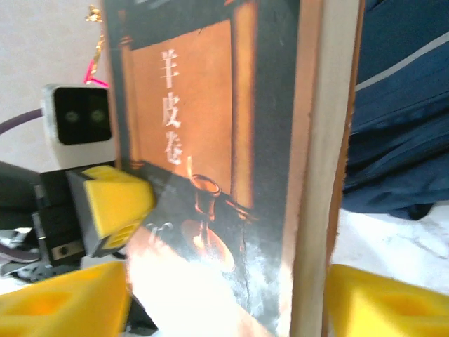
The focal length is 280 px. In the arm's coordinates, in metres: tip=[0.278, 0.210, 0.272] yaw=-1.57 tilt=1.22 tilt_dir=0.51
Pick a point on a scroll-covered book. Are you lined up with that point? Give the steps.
Scroll-covered book: pixel (229, 98)
Going straight down, the gripper lands at: (248, 280)
Error right in the picture ≈ 0.025 m (measured in the arm's xy plane; from this camera angle, the point appears left of the landing spot)
Error up in the picture ≈ 0.052 m
Picture right, in the arm's axes = (cos(yaw), sin(yaw)) = (cos(-1.57), sin(-1.57)) = (0.001, -1.000)
Picture up, in the arm's axes = (-sin(yaw), cos(yaw)) = (1.000, 0.001)
Move = error right × picture right + error up × picture up = 0.025 × (0.001, -1.000) + 0.052 × (1.000, 0.001) = (0.052, -0.025) m
New position = tip + move = (0.278, 0.210) + (0.052, -0.025) = (0.330, 0.185) m
Distance to move = √(0.052² + (-0.025)²) = 0.058 m
Lined up (within 0.02 m)? 0.058 ≥ 0.02, so no
